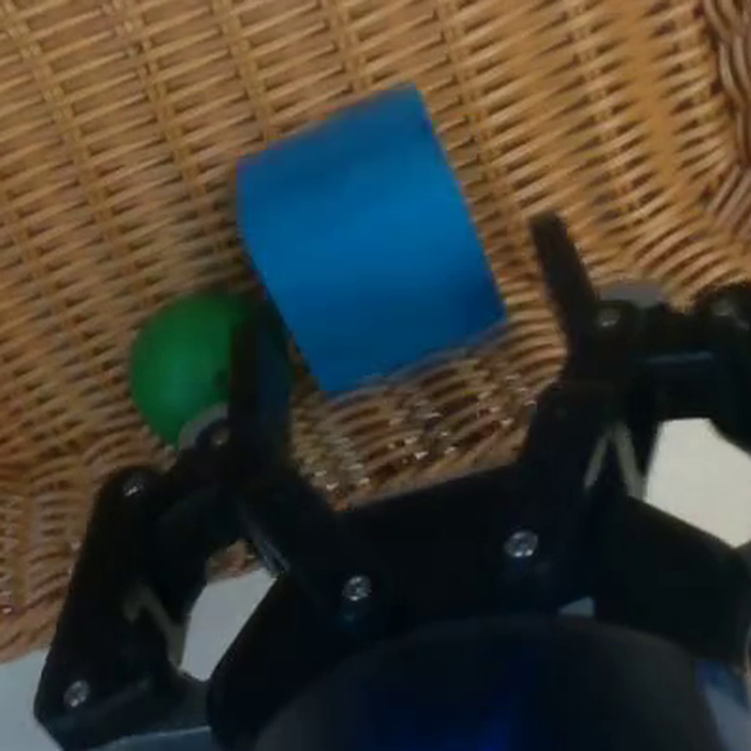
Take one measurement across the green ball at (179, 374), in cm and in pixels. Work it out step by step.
Real size ≈ 3.9 cm
Endpoints: (163, 437), (201, 294)
Apparent size = √((201 - 163)² + (437 - 294)²) = 148 px
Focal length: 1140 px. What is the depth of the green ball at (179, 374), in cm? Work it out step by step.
Distance from the camera = focal length · real size / apparent size = 1140 · 3.9 / 148 = 30.0 cm
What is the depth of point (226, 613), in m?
0.40
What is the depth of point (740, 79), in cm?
29.1
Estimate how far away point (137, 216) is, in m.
0.31
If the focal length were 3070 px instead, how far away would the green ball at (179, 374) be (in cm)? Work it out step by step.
Distance from the camera = focal length · real size / apparent size = 3070 · 3.9 / 148 = 80.9 cm
